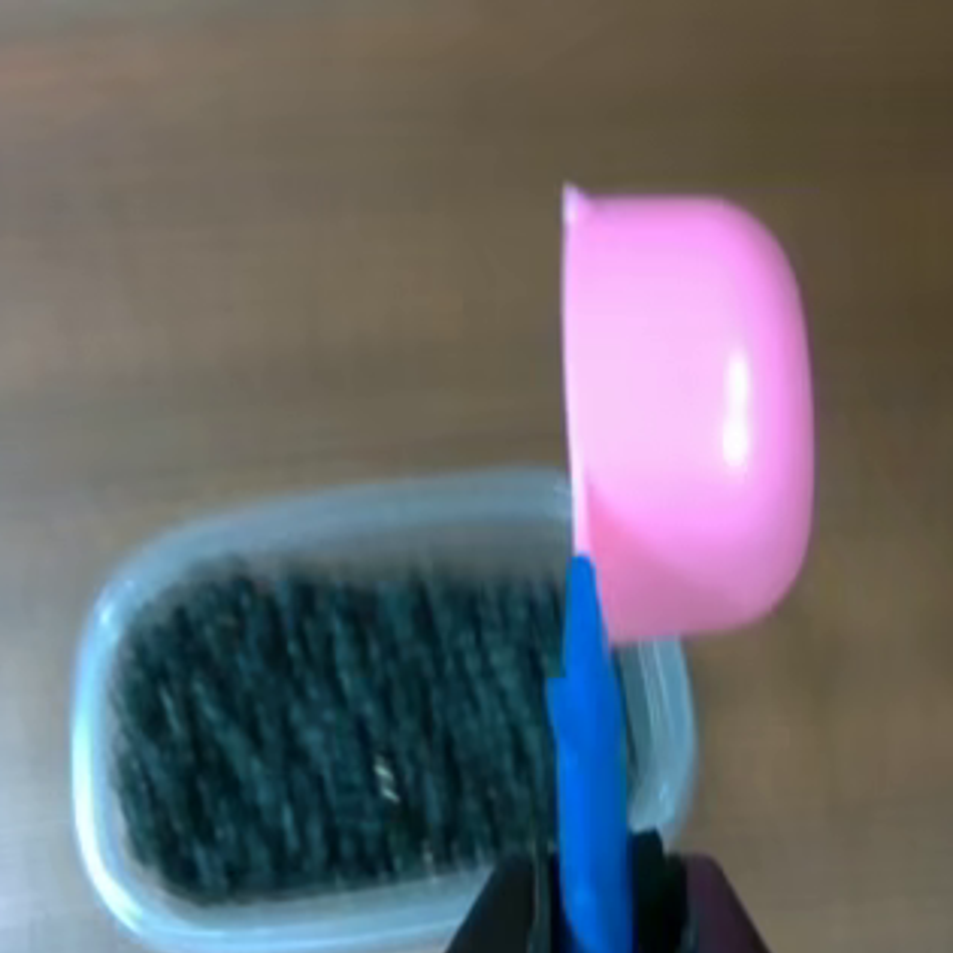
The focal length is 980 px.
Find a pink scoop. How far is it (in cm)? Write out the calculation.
Position in the image: (691, 412)
Endpoints: (676, 198), (701, 630)
Size in pixels = sqrt((701 - 676)^2 + (630 - 198)^2) = 433 px
Physical size ≈ 6.1 cm
Depth = focal length * physical size / size in pixels = 980 * 6.1 / 433 = 13.8 cm
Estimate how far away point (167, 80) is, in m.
0.43
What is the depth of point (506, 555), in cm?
30.7
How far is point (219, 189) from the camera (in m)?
0.41
